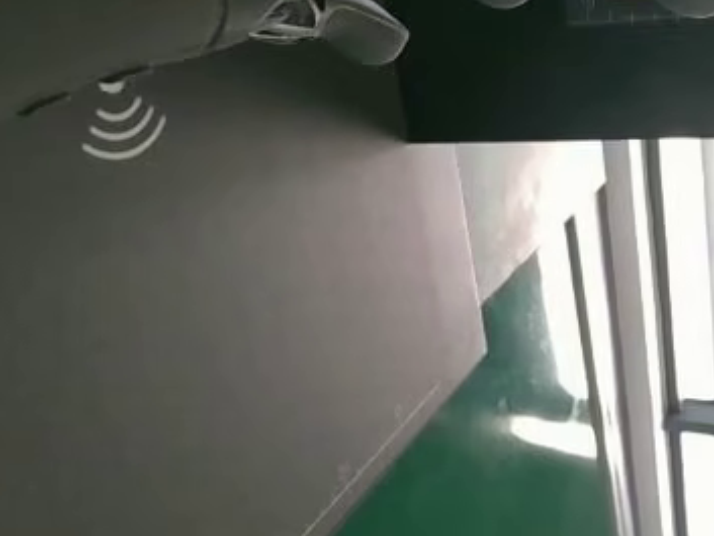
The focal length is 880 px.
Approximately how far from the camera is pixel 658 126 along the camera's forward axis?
364mm

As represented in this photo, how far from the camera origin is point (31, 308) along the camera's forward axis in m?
0.264

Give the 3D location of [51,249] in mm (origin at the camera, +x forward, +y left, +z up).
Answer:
(270, 86, 6)

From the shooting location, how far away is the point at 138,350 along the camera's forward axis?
0.303 m

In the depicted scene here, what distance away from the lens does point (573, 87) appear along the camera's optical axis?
380mm

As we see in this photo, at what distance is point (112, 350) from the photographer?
0.960 ft

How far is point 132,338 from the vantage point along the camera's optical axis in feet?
0.986

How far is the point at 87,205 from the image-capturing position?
28.1cm

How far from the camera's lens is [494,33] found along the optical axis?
0.393 meters

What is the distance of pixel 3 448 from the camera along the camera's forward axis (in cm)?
25.8
